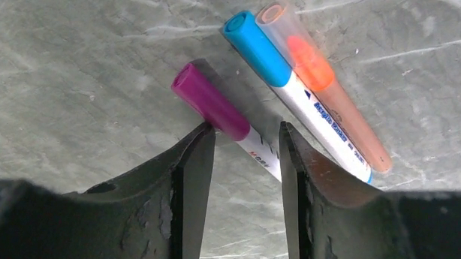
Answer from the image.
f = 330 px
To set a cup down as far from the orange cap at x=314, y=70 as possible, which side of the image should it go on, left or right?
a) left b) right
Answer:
a
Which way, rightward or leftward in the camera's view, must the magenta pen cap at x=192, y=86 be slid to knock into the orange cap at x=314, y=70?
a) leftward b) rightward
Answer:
b
